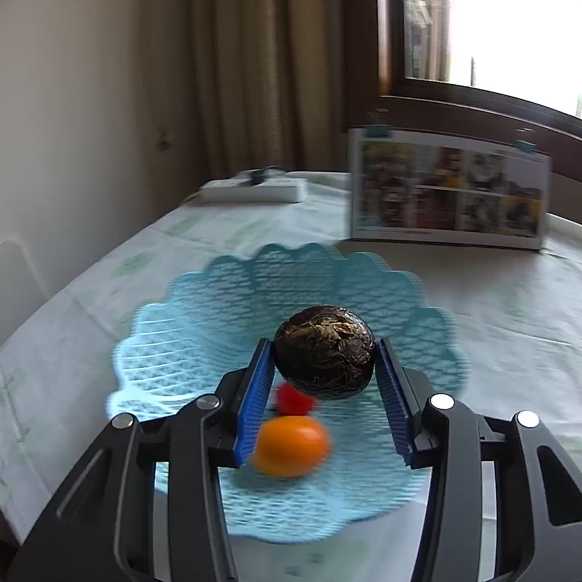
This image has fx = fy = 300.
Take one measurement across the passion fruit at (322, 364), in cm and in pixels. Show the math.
True size ~ 3.9 cm
Edges: (319, 400), (327, 305)
Apparent size = sqrt((327 - 319)**2 + (400 - 305)**2) = 95 px
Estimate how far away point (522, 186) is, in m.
0.32
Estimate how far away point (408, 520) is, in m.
0.12
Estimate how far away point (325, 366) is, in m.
0.10
